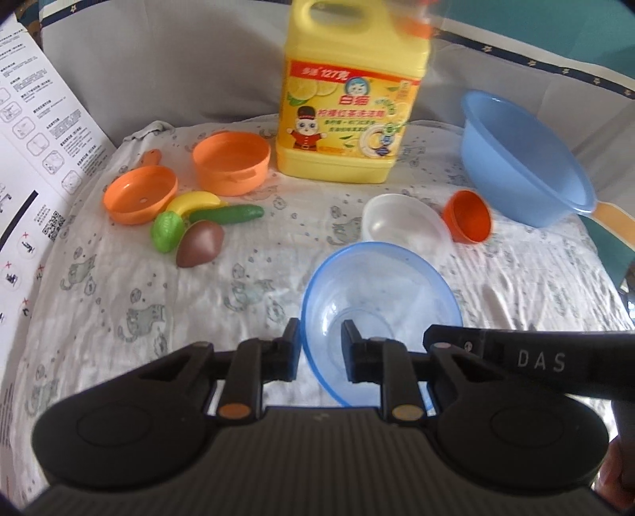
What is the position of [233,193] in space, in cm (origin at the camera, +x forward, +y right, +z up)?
(30.7, -9.4, 6.7)

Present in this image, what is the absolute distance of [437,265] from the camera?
29.4 centimetres

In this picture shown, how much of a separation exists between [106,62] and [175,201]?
0.345m

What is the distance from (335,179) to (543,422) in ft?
1.095

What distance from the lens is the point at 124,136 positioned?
42.2 centimetres

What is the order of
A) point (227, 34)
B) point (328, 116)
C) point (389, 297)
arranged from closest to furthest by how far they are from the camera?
point (389, 297) < point (328, 116) < point (227, 34)

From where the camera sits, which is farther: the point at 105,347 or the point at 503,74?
the point at 503,74

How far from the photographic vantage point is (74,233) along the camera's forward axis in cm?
25.7

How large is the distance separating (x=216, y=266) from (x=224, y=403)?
0.684 feet

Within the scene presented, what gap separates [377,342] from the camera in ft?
0.364

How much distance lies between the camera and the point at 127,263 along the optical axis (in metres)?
0.244

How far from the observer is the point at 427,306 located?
0.558 ft

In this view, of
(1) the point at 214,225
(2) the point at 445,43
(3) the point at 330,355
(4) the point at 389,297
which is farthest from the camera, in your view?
(2) the point at 445,43

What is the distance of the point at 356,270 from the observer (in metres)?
0.170

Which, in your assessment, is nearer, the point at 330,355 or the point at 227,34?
the point at 330,355

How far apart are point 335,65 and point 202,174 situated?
0.586 ft

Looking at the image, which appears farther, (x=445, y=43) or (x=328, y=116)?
(x=445, y=43)

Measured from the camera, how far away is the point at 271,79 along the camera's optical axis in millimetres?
384

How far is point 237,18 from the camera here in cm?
30.6

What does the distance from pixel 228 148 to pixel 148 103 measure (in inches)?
8.41

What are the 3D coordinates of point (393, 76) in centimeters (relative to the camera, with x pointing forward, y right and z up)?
(25.3, 7.5, 18.0)

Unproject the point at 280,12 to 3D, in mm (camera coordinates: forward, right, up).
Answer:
(310, -56, 342)

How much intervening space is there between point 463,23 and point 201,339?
0.533 meters
